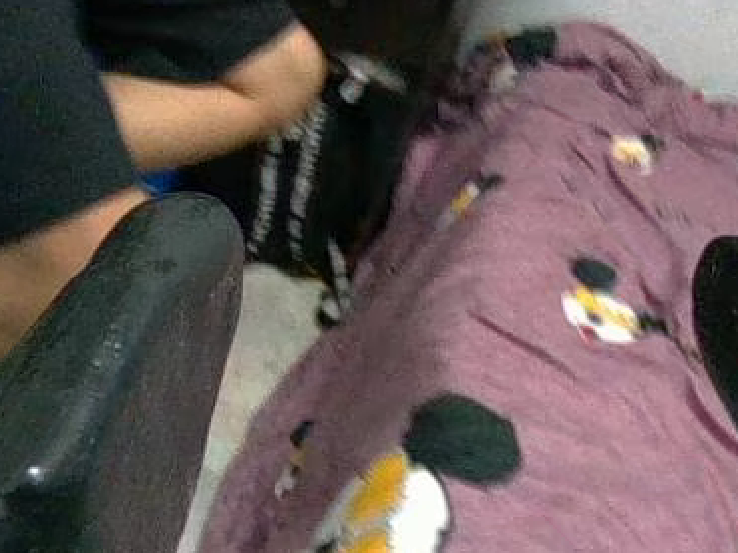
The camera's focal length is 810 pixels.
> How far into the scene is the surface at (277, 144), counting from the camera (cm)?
126.1 centimetres
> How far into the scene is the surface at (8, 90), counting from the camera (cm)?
59.5 centimetres
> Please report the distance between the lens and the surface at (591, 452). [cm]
67.1 centimetres
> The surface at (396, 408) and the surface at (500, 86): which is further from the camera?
The surface at (500, 86)
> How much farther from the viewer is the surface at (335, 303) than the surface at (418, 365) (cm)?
61.4 centimetres
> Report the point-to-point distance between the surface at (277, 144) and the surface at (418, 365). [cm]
62.5 centimetres
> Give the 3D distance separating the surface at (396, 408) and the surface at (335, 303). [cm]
66.6 centimetres
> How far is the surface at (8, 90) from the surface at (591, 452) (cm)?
53.1 centimetres
